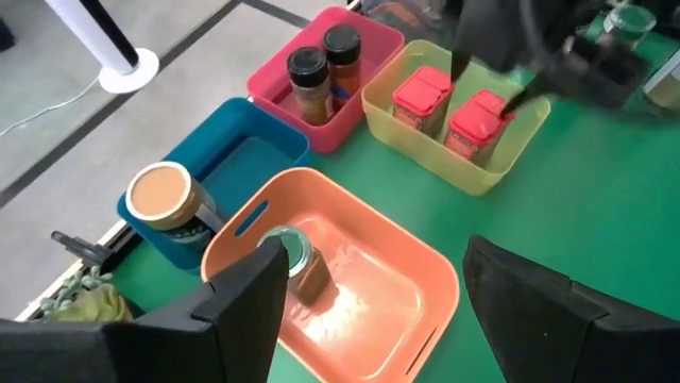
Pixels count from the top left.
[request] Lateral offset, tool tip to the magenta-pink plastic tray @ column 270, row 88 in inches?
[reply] left: 4.3
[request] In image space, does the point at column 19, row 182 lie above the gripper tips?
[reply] yes
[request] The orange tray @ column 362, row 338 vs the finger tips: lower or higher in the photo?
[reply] lower
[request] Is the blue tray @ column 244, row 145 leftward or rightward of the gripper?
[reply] left
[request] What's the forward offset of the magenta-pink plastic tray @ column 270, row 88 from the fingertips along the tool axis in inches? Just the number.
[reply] 15.0
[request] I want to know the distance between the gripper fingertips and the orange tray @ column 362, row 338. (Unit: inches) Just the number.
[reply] 10.4
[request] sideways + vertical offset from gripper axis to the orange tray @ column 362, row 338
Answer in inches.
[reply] right: 0.3, down: 7.7
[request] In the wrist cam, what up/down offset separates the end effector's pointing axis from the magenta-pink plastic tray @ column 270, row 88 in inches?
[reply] up: 1.2
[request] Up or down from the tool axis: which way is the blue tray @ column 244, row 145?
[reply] down
